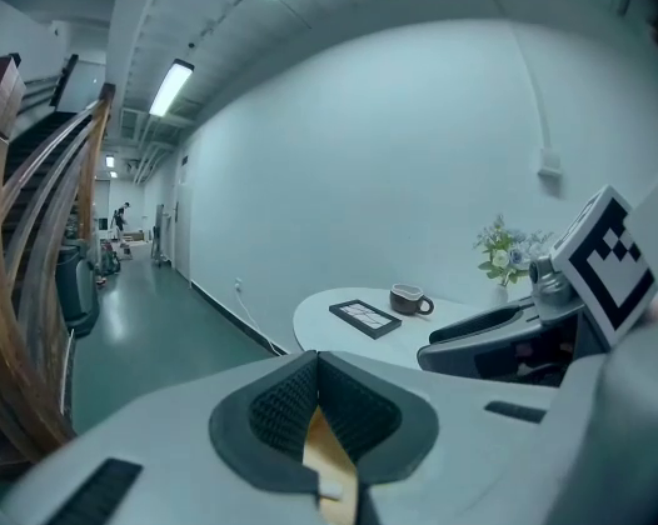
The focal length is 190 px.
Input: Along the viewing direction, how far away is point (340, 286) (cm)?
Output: 94.5 centimeters
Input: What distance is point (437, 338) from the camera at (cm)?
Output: 18.0 centimeters
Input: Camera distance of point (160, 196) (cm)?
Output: 299.7 centimeters
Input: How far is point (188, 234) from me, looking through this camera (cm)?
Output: 210.6 centimeters
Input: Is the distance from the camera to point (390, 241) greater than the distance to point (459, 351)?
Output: yep
